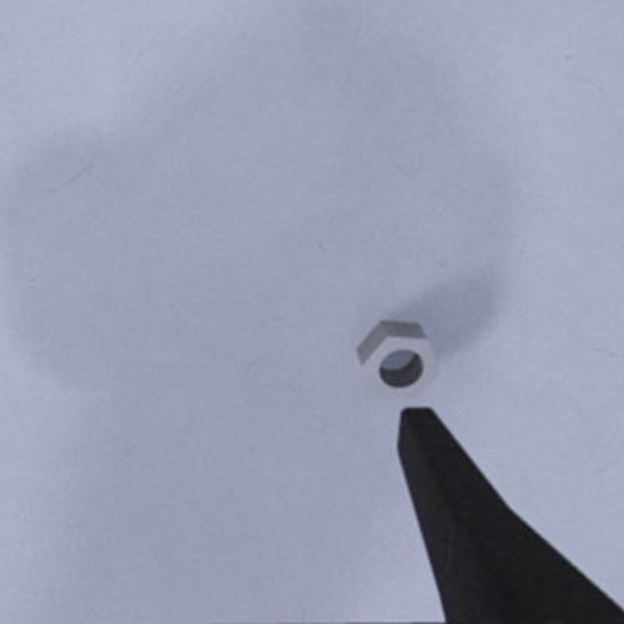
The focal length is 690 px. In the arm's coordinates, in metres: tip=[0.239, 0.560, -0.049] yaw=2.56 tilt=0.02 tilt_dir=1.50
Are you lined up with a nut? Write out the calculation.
Nut: at (407, 374)
Going straight down, the gripper lands at: (199, 318)
Gap right in the image ≈ 0.048 m
Gap up in the image ≈ -0.014 m
Image right, in the arm's axes = (cos(yaw), sin(yaw)) = (cos(2.56), sin(2.56)) = (-0.836, 0.549)
Image up, in the arm's axes = (-sin(yaw), cos(yaw)) = (-0.549, -0.836)
Move = gap right × image right + gap up × image up = 0.048 × (-0.836, 0.549) + (-0.014) × (-0.549, -0.836) = (-0.032, 0.038) m
Target = tip + move = (0.239, 0.560) + (-0.032, 0.038) = (0.207, 0.598) m
Distance to move = √((-0.032)² + 0.038²) = 0.050 m
Lined up (within 0.02 m)? 0.050 ≥ 0.02, so no
